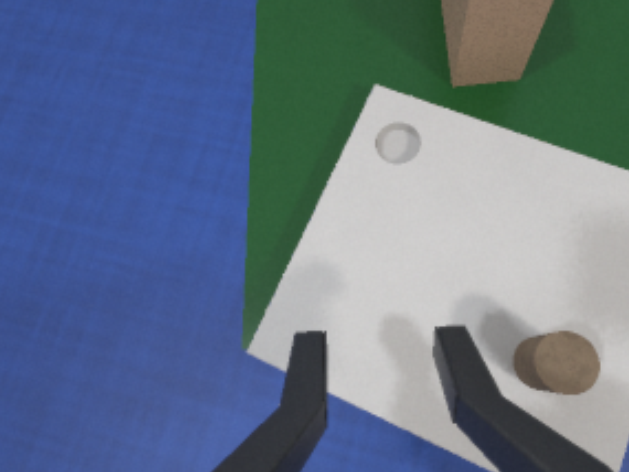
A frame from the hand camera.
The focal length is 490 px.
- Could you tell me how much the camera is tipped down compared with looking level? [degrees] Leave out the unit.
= 72
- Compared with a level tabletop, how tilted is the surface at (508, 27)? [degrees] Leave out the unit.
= 90
